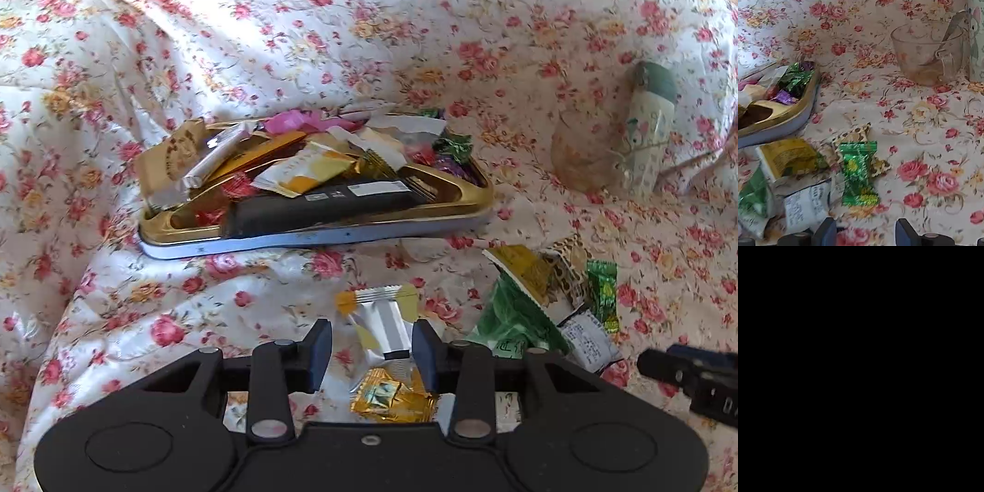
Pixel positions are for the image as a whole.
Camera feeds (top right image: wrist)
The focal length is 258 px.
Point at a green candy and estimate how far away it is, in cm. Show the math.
Position in the image: (857, 173)
Edges: (857, 142), (859, 205)
Span in the image = sqrt((859 - 857)^2 + (205 - 142)^2) = 63 px
Physical span ≈ 5.7 cm
Depth = focal length * physical span / span in the image = 258 * 5.7 / 63 = 23.3 cm
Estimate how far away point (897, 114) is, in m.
0.298
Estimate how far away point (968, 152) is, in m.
0.235
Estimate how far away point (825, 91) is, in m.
0.373
